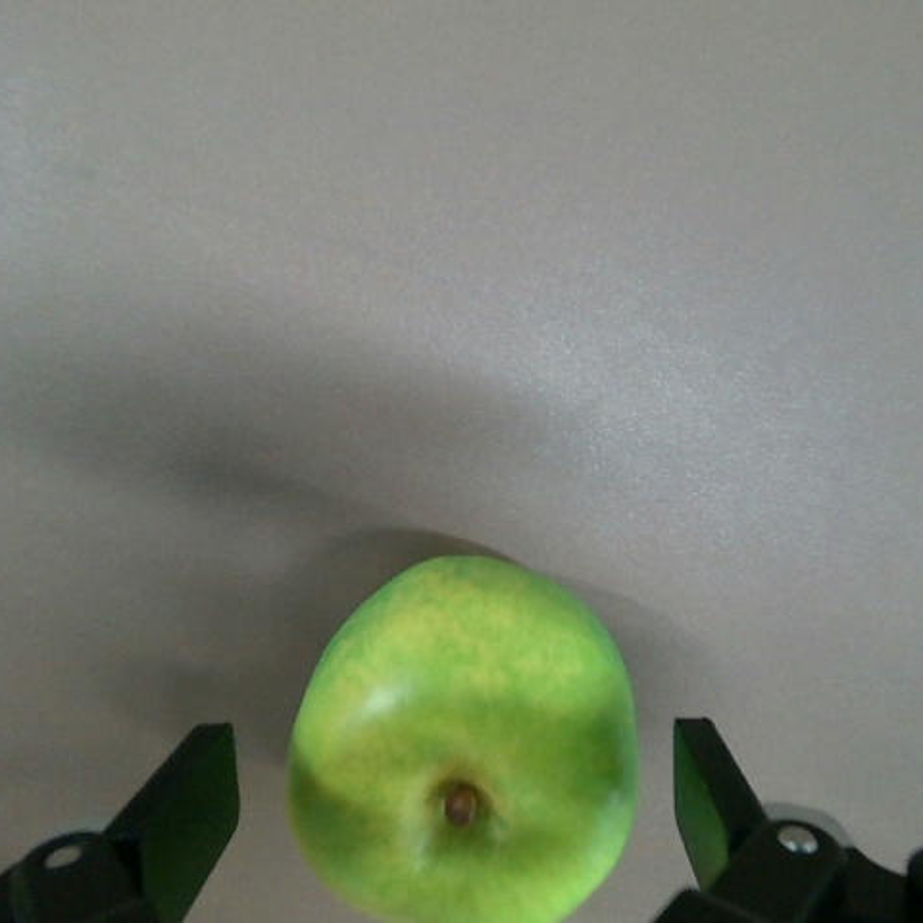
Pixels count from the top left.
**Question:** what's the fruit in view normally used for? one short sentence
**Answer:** It is normally eaten as a snack or used in cooking.

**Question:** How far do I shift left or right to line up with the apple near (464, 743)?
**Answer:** right 0.3 centimeters

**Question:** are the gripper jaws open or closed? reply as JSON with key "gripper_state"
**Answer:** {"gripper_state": "open"}

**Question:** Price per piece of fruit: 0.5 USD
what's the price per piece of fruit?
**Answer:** 0.5 USD

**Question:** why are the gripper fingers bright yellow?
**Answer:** They aren't, they're mostly black.

